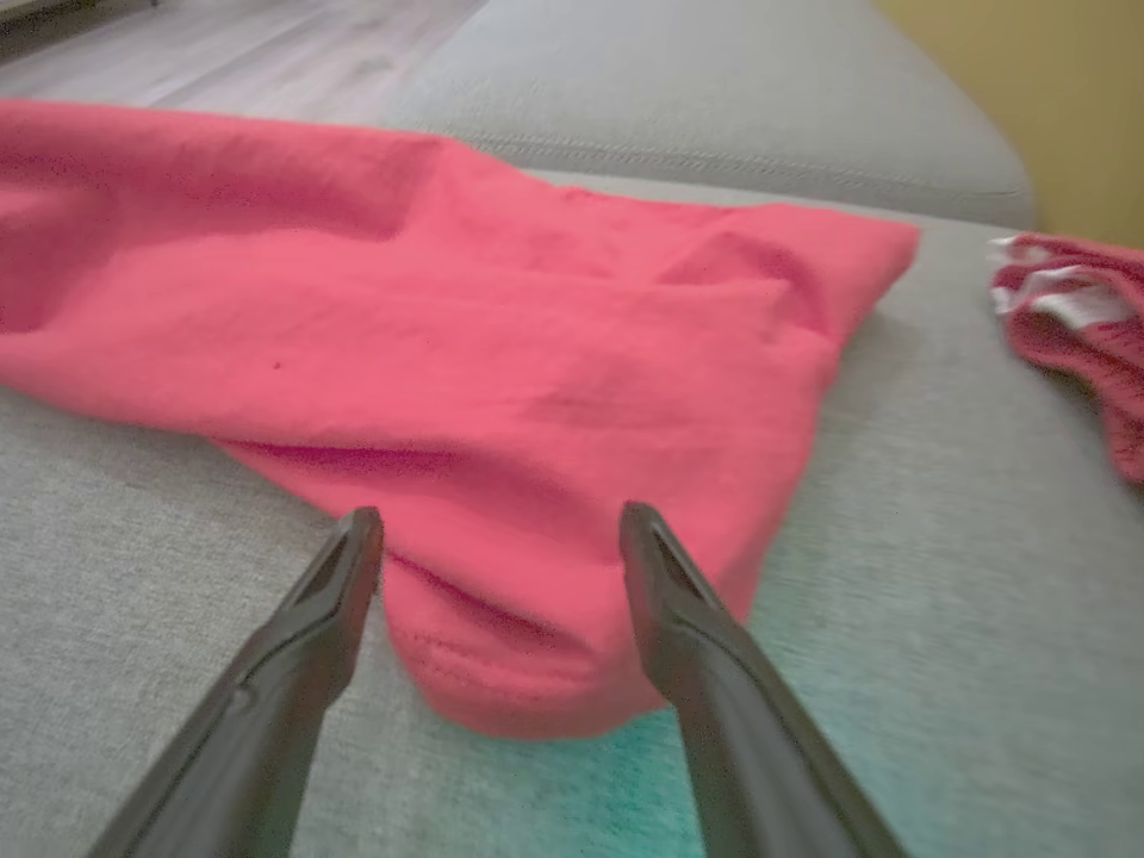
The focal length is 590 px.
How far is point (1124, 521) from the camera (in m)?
0.153
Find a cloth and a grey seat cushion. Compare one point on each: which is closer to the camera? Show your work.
Cloth: pixel (486, 349), depth: about 13.2 cm
Grey seat cushion: pixel (778, 97), depth: about 45.4 cm
Comparison: 13.2 < 45.4
Closer: cloth
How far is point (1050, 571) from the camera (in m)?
0.142
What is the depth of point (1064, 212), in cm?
43.0
